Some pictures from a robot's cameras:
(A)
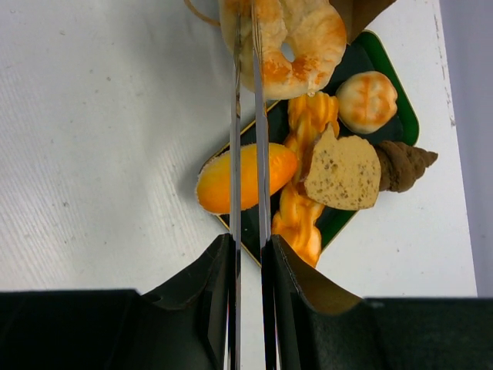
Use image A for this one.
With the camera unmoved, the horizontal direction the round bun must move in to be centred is left.
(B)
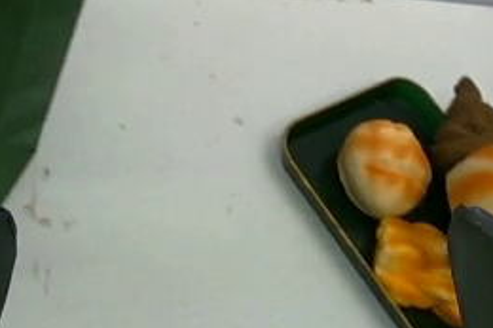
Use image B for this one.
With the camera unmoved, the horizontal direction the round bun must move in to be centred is left.
